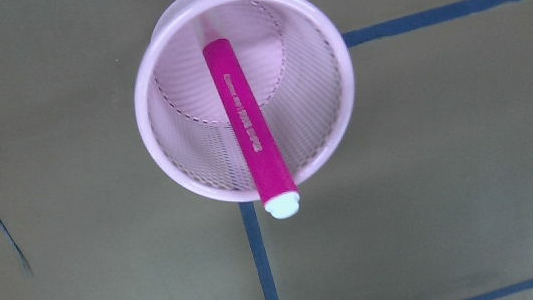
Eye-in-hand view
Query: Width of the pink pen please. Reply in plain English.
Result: From the image, the width of the pink pen is estimated at 1.4 cm.
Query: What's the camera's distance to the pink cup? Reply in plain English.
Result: Measured from the camera, the pink cup is 20.3 cm away.
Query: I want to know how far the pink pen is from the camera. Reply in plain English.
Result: Along the camera's viewing axis, the pink pen is 20.6 cm out.
